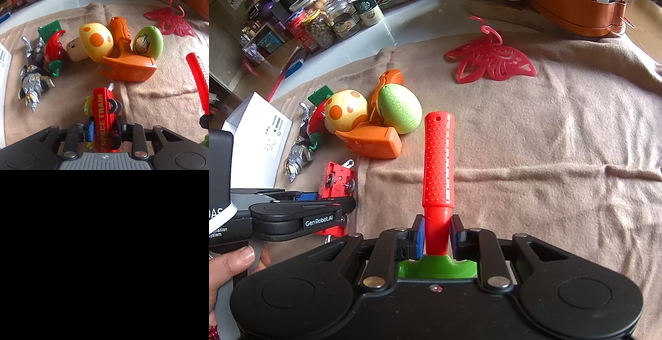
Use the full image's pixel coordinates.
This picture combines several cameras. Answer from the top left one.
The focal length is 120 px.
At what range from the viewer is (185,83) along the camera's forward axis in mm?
180

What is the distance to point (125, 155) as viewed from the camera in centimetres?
5.8

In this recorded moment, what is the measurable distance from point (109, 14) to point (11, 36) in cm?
28.2

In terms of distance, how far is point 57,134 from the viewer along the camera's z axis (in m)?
0.081

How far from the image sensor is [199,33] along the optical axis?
234 mm

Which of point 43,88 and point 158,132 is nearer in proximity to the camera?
point 158,132

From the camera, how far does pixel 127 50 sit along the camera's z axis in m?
0.176

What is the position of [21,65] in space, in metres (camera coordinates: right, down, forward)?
(-0.170, -0.042, 0.204)

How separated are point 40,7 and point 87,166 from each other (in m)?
0.445

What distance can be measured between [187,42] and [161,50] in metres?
0.130

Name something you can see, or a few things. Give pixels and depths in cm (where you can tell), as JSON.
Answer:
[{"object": "red chili toy", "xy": [53, 51], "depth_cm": 17.2}, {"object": "green egg", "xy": [149, 42], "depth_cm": 15.0}, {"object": "yellow mushroom toy", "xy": [93, 42], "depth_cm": 15.0}, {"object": "orange toy hammer", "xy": [127, 68], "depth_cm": 15.2}, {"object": "red toy train", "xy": [104, 114], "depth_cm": 12.3}, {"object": "orange tray", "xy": [201, 2]}]

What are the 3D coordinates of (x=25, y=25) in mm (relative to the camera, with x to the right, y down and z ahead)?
(-223, -171, 260)

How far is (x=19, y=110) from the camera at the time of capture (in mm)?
169

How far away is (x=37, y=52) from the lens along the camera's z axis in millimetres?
195

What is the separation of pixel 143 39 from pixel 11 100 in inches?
9.72

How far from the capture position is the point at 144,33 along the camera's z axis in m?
0.150

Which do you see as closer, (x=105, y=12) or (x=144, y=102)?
(x=144, y=102)

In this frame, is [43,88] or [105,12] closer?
[43,88]
